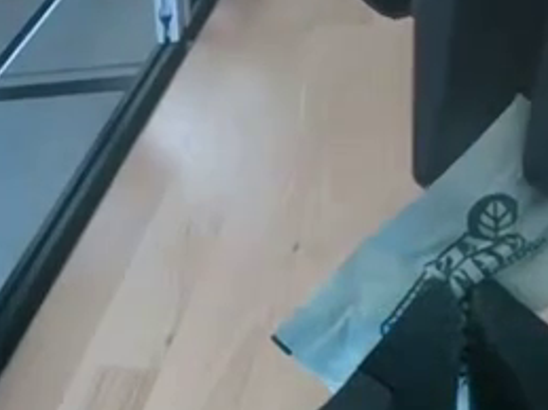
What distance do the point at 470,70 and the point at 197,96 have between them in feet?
1.249

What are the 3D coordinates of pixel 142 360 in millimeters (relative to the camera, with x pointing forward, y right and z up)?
(345, -61, -75)

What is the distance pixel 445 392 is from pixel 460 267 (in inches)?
1.63

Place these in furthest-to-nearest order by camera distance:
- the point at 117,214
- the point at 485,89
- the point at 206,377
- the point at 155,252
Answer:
the point at 117,214 > the point at 155,252 > the point at 206,377 > the point at 485,89

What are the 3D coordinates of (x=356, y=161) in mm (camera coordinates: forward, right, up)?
(383, 48, 24)

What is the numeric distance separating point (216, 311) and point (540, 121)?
0.268m

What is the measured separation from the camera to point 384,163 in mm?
374

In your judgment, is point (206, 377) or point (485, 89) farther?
point (206, 377)

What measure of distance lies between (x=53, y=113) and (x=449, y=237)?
2.288 metres

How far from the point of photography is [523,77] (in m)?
0.126

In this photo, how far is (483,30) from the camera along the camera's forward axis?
0.121m

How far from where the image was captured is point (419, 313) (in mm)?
86

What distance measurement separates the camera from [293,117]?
431 mm

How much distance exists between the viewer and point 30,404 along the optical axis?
0.353m

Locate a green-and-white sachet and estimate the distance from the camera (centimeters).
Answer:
(491, 254), 10.3 centimeters

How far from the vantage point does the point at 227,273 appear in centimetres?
36.3

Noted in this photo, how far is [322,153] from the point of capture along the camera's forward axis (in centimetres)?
39.8

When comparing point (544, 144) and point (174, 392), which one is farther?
point (174, 392)
